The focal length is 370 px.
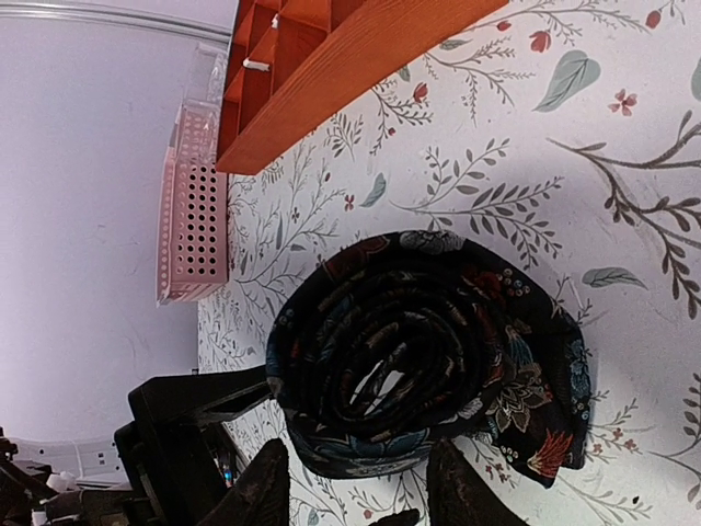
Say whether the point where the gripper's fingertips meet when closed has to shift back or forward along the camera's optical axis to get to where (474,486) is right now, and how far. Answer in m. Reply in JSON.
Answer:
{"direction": "back", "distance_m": 0.028}

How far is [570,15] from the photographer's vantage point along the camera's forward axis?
115 millimetres

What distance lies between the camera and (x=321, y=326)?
13.4 cm

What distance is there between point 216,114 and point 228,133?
46mm

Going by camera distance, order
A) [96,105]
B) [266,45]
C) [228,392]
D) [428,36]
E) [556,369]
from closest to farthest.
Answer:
[556,369]
[228,392]
[428,36]
[266,45]
[96,105]

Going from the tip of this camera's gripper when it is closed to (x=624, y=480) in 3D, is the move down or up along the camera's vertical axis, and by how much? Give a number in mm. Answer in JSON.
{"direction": "down", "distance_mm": 26}

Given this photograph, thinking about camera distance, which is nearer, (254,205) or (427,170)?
(427,170)

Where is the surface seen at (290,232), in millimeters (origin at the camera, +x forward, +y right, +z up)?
(324, -54, 24)

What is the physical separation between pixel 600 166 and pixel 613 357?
2.70 inches

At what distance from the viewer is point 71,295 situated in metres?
0.58

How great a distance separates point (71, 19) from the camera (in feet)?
1.67

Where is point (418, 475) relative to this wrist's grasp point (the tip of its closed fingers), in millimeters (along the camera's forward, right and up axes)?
(87, 35, -66)

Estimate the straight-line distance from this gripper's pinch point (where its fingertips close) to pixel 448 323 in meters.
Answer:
0.06

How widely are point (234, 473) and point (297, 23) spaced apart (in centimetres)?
56.1

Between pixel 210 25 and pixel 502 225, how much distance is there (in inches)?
31.34

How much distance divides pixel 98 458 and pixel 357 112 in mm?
529

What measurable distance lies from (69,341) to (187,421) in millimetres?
647

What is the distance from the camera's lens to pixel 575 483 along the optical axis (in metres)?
0.11

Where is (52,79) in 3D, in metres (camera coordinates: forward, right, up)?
(0.514, -0.596, 0.359)

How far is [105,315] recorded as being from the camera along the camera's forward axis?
62.2 cm

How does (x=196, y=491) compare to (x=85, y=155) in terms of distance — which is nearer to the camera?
(x=196, y=491)

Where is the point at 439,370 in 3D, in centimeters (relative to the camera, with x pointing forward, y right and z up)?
(13.2, 3.2, -4.1)

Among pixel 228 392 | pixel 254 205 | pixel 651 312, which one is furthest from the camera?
pixel 254 205

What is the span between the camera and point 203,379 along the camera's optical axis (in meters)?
0.15

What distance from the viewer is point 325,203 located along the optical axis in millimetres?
275

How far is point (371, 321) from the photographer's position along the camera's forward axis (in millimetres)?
138
